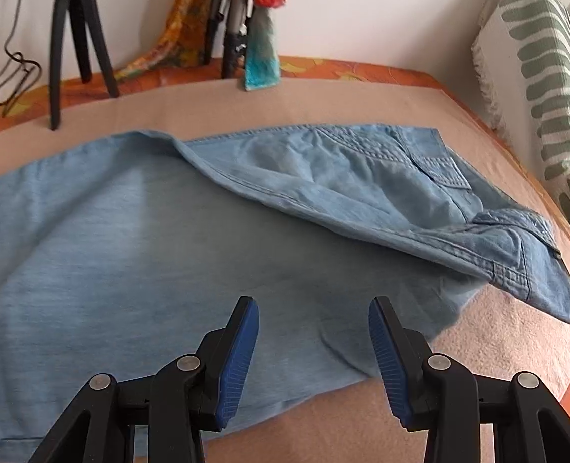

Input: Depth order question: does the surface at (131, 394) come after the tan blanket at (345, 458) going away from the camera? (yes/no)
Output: no
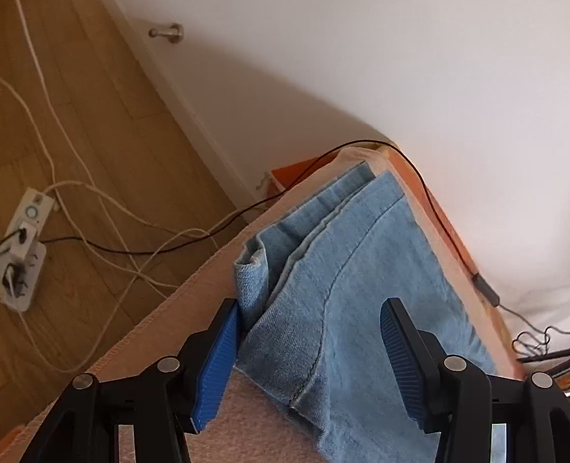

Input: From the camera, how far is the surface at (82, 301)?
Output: 35.5 cm
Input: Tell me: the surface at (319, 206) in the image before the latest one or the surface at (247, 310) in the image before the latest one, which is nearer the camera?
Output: the surface at (247, 310) in the image before the latest one
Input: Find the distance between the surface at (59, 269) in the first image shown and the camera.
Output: 20.6 cm
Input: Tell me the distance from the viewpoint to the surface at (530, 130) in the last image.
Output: 31.3 cm
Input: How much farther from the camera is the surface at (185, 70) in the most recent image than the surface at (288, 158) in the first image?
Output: 20.9 cm
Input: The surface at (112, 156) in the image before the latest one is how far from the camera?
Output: 29.0 cm
